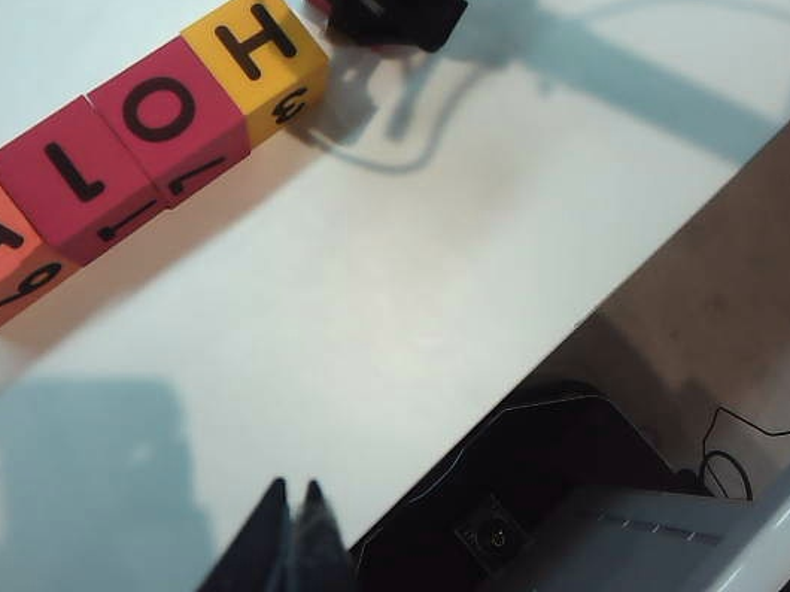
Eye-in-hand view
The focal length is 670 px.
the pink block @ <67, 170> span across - 4.8 cm
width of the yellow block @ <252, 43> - 4.6 cm
